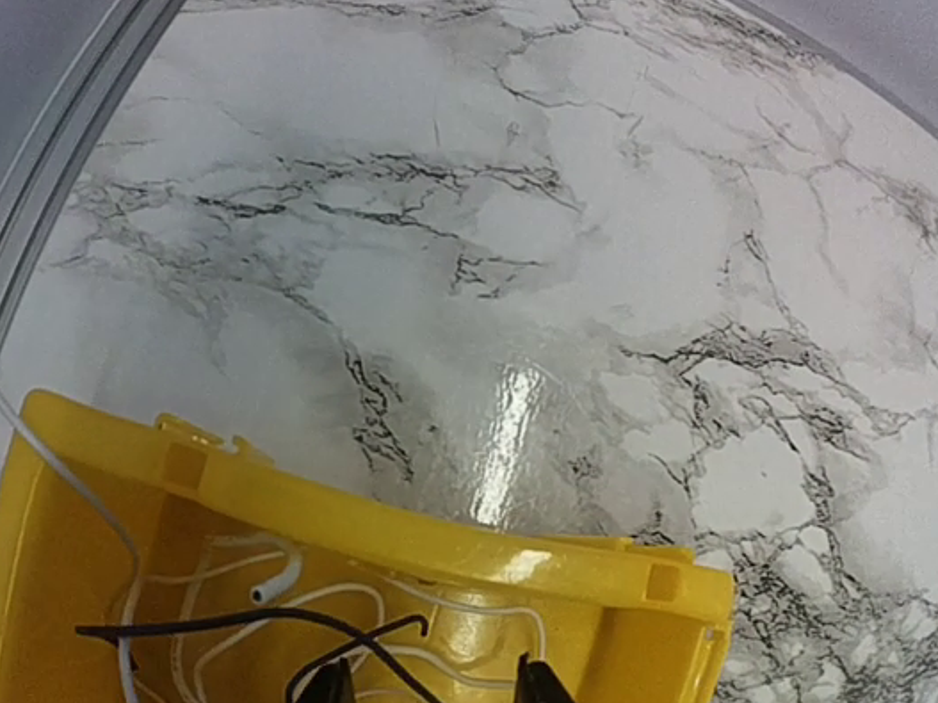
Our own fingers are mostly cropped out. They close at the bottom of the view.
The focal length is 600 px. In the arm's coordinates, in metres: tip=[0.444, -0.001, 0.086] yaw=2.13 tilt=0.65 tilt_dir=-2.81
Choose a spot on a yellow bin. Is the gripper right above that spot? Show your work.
Yellow bin: at (629, 673)
Spot straight below the gripper: (395, 614)
Gap right in the image ≈ 0.067 m
Gap up in the image ≈ -0.021 m
Image right, in the arm's axes = (cos(yaw), sin(yaw)) = (cos(2.13), sin(2.13)) = (-0.531, 0.848)
Image up, in the arm's axes = (-sin(yaw), cos(yaw)) = (-0.848, -0.531)
Move = gap right × image right + gap up × image up = 0.067 × (-0.531, 0.848) + (-0.021) × (-0.848, -0.531) = (-0.018, 0.068) m
Target = tip + move = (0.444, -0.001) + (-0.018, 0.068) = (0.426, 0.067) m
Distance to move = √((-0.018)² + 0.068²) = 0.070 m
Lined up (within 0.02 m)? 0.070 ≥ 0.02, so no
